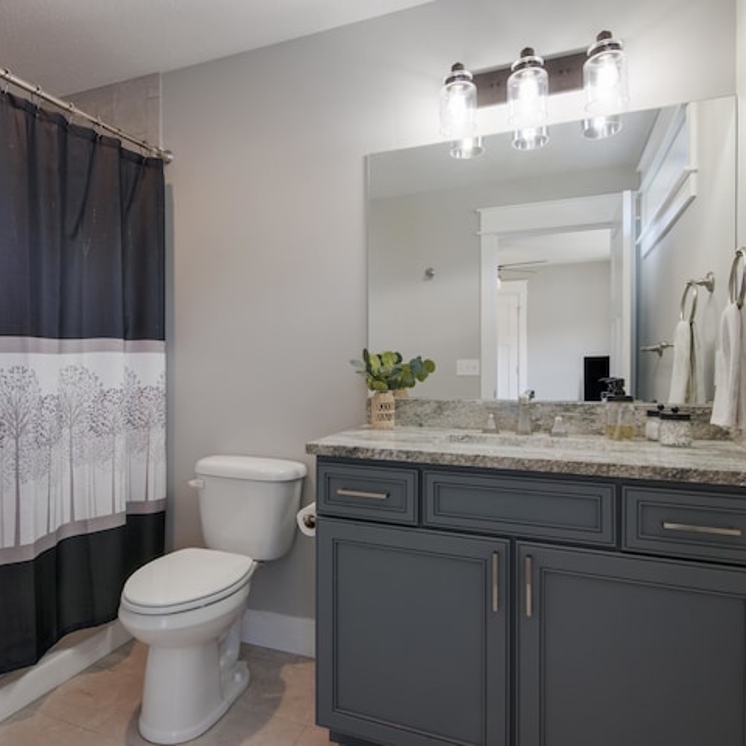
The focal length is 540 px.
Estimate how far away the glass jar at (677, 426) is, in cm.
158.9
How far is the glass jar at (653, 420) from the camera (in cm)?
169.6
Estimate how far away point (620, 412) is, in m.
1.744
